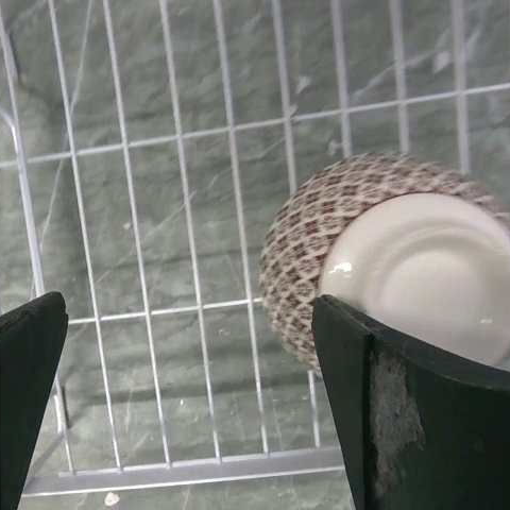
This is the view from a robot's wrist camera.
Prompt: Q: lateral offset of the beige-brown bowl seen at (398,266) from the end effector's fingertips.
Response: Approximately 6.8 cm to the right.

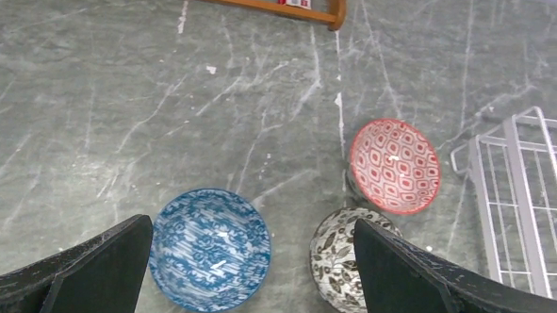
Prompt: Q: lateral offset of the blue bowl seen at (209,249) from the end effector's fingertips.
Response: Approximately 5.1 cm to the left.

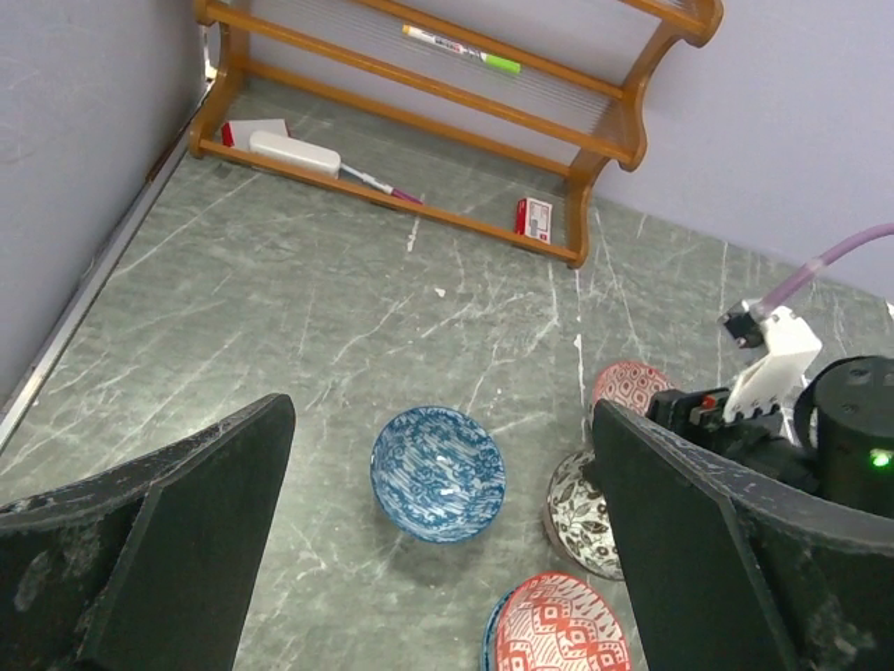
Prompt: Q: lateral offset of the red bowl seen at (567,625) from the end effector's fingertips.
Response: Approximately 9.9 cm to the right.

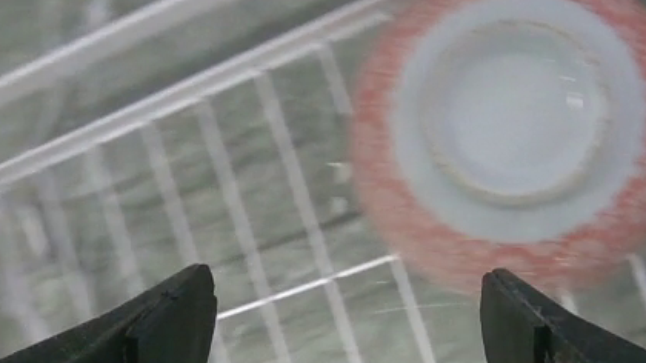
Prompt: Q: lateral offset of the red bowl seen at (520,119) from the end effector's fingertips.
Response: Approximately 4.5 cm to the right.

